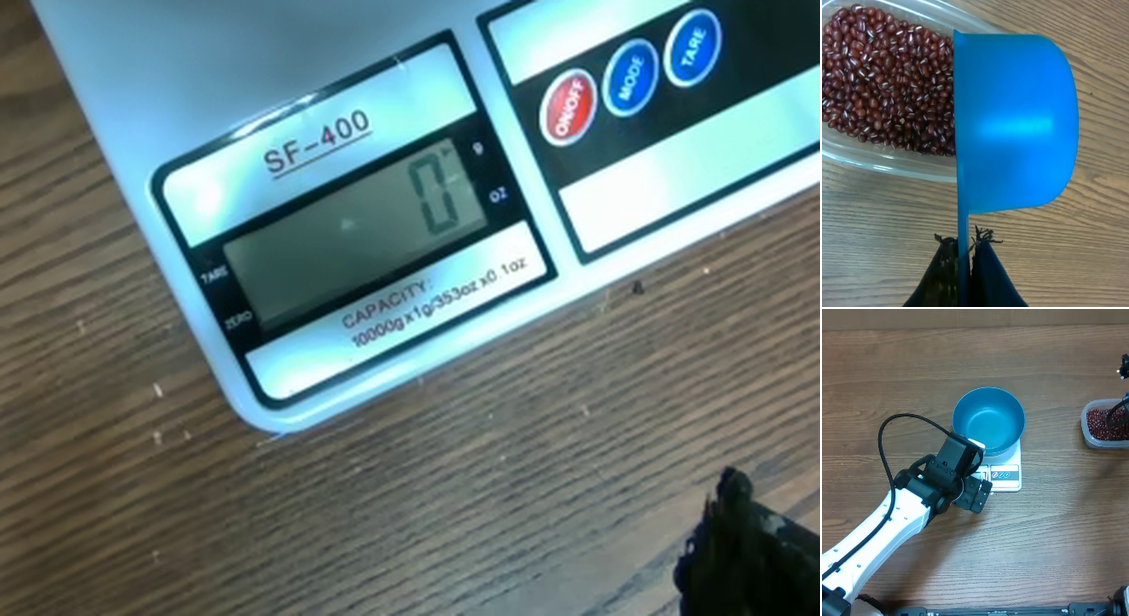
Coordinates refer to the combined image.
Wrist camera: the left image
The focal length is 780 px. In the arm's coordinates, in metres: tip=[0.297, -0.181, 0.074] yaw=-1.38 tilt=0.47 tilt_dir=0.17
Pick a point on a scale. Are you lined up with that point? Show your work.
Scale: at (697, 188)
Spot straight below the gripper: (335, 426)
Gap right in the image ≈ 0.076 m
Gap up in the image ≈ 0.051 m
Image right, in the arm's axes = (cos(yaw), sin(yaw)) = (cos(-1.38), sin(-1.38)) = (0.190, -0.982)
Image up, in the arm's axes = (-sin(yaw), cos(yaw)) = (0.982, 0.190)
Move = gap right × image right + gap up × image up = 0.076 × (0.190, -0.982) + 0.051 × (0.982, 0.190) = (0.065, -0.065) m
Target = tip + move = (0.297, -0.181) + (0.065, -0.065) = (0.362, -0.246) m
Length of the move = √(0.065² + (-0.065)²) = 0.092 m
Lined up (within 0.02 m)? 0.092 ≥ 0.02, so no
